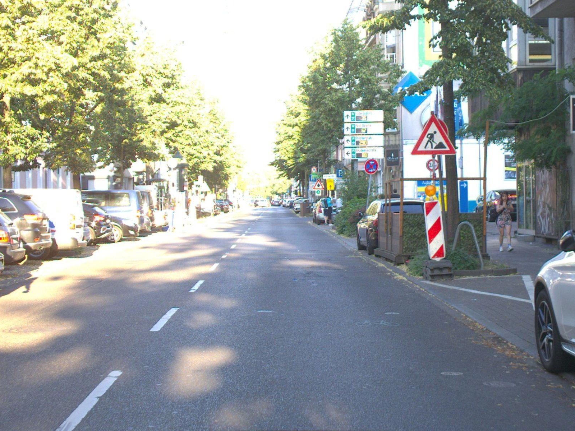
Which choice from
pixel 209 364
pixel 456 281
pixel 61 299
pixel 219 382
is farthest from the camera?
pixel 456 281

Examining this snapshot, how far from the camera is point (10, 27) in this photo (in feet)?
109

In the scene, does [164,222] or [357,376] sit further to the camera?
[164,222]

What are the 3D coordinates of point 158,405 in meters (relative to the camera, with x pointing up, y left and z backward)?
(-1.37, 0.94, -8.95)

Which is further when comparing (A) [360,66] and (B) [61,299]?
(A) [360,66]

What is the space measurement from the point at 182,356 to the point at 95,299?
24.4ft

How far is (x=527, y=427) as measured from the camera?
8.34 m

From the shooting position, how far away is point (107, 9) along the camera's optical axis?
33414 mm

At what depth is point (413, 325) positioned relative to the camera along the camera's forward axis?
48.1ft

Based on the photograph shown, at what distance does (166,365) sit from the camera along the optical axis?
10.9 m

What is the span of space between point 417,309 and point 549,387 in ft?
22.7

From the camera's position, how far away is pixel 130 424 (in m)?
8.20

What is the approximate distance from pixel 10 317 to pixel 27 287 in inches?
244

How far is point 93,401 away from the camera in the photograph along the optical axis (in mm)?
9031

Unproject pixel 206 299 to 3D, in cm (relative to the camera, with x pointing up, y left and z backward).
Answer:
(-124, 120, -1842)

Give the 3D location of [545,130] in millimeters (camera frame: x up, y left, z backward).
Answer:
(2063, -6299, -30075)

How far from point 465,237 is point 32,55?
13.7 m

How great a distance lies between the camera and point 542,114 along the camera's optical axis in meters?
30.2

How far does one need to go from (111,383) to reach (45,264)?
20235 millimetres

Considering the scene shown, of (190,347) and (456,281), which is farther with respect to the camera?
(456,281)

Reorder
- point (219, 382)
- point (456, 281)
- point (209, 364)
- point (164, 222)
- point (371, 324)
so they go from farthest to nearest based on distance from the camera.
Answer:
point (164, 222), point (456, 281), point (371, 324), point (209, 364), point (219, 382)

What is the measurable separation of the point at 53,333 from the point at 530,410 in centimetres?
680

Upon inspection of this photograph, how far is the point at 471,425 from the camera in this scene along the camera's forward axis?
8339 mm
